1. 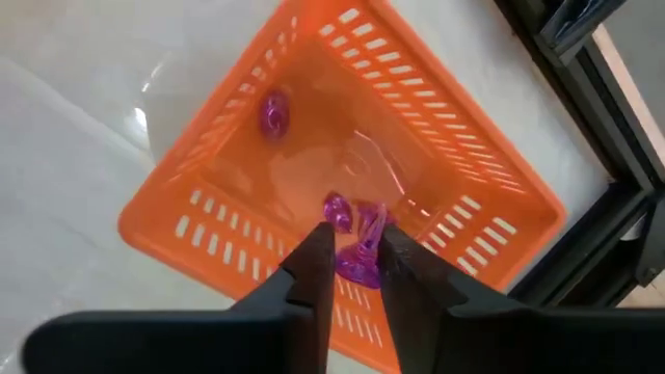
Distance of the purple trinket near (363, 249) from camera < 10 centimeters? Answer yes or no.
No.
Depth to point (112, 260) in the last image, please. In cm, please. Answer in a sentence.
From where the picture was taken, point (112, 260) in the last image is about 16.8 centimeters away.
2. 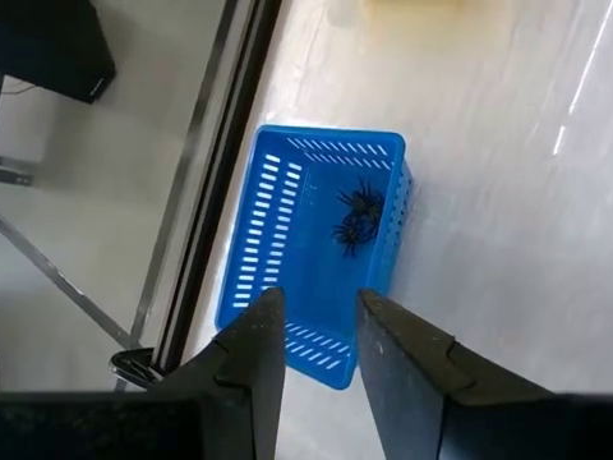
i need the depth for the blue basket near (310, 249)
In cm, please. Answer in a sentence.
Looking through the camera, the blue basket near (310, 249) is about 32.4 centimeters away.
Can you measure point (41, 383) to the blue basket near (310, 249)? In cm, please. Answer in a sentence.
The estimated distance from the blue basket near (310, 249) to point (41, 383) is 259.0 centimeters.
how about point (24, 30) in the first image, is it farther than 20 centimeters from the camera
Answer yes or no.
No.
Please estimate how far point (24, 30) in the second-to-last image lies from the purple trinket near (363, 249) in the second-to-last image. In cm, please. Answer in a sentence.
The Euclidean distance from point (24, 30) in the second-to-last image to the purple trinket near (363, 249) in the second-to-last image measures 18.0 centimeters.
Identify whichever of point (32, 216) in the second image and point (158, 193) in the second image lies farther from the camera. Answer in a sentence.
Ranking point (32, 216) in the second image and point (158, 193) in the second image by depth, the farther comes out as point (32, 216) in the second image.
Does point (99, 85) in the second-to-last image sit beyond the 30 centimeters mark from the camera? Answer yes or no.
No.
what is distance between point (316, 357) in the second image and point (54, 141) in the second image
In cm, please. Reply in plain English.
Straight-line distance, point (316, 357) in the second image to point (54, 141) in the second image: 274.4 centimeters.
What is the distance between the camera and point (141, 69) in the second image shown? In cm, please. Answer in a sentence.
Point (141, 69) in the second image shown lies at roughly 201.7 centimeters from the camera.
